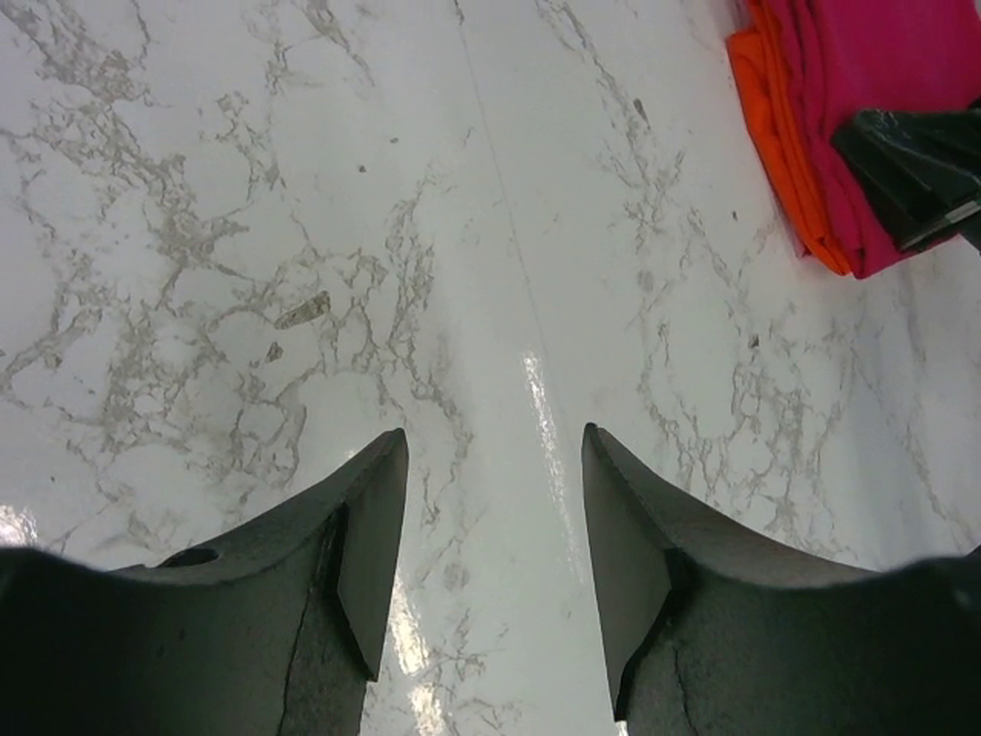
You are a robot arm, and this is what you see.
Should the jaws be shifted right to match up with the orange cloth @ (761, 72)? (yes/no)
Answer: yes
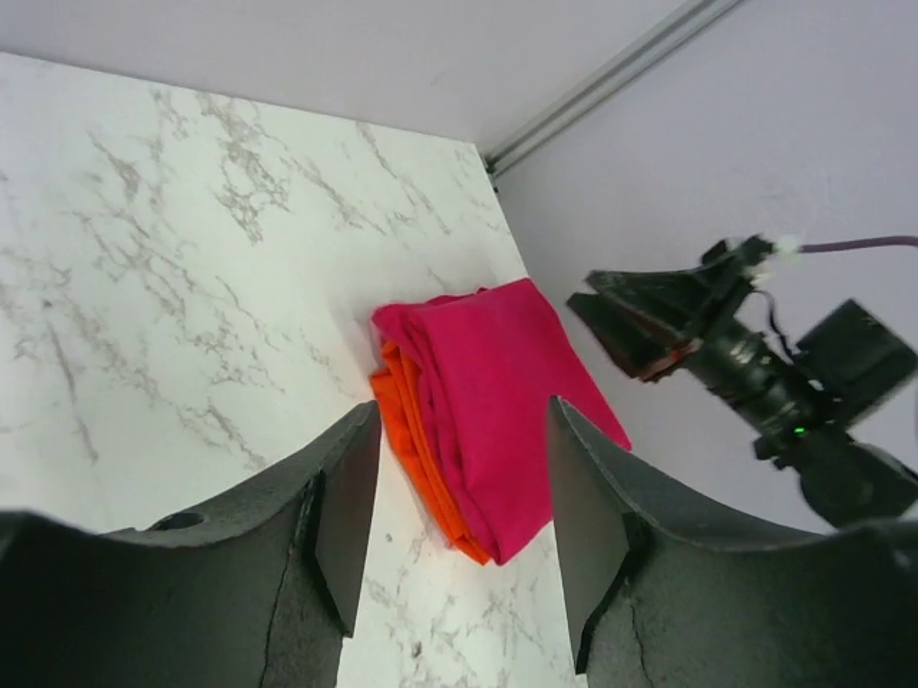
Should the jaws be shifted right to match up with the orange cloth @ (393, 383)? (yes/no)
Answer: no
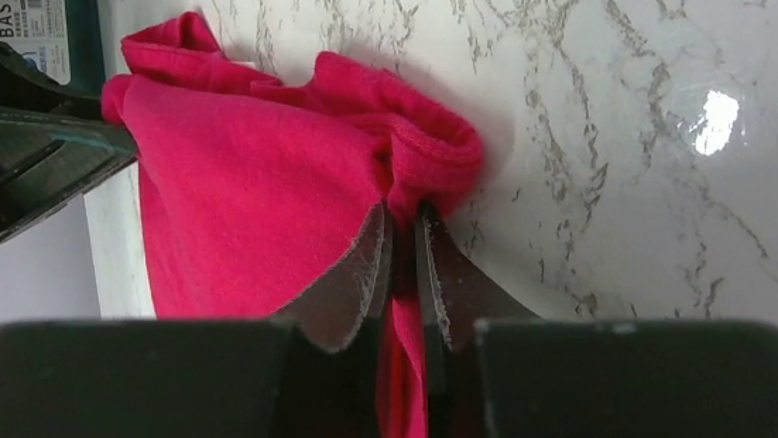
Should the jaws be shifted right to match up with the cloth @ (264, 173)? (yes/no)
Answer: no
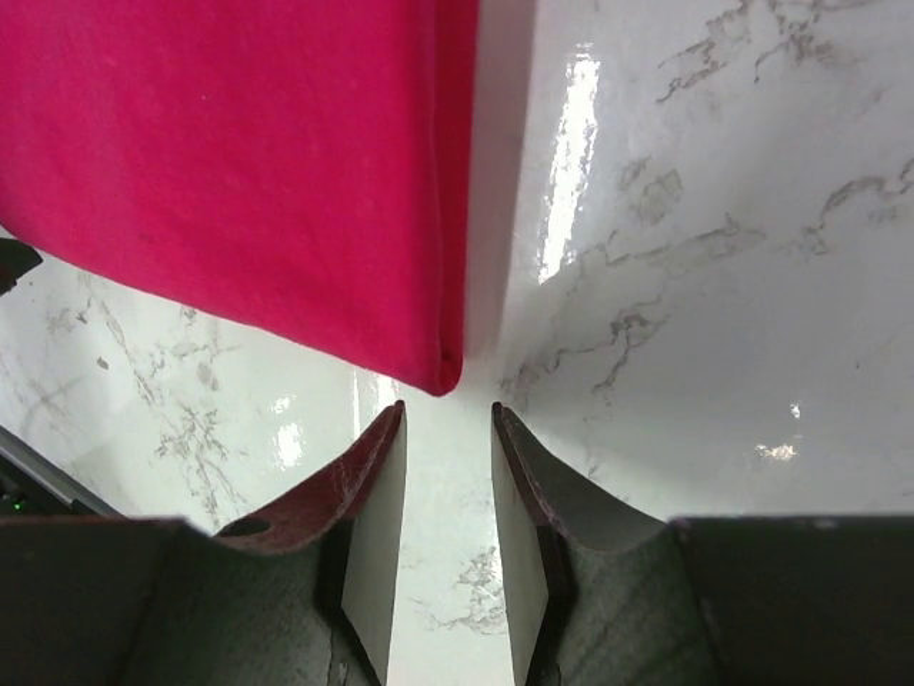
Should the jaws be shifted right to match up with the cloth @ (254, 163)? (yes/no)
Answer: no
